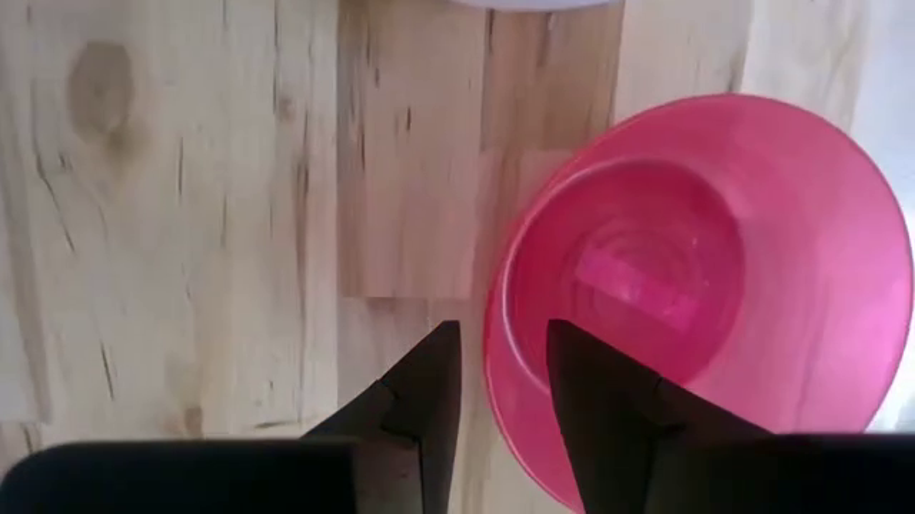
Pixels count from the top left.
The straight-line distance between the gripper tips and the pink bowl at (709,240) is 9.1 cm.
